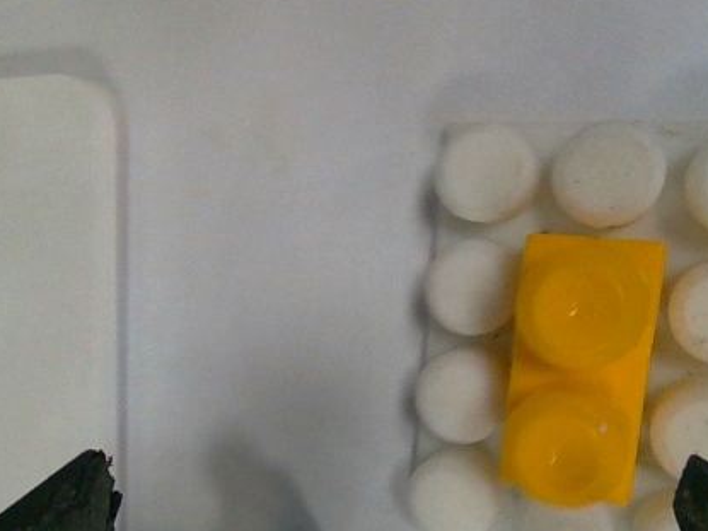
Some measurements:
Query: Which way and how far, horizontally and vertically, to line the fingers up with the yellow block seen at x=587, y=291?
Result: right: 5.1cm, up: 0.1cm
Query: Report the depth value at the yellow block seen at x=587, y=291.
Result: 15.6cm
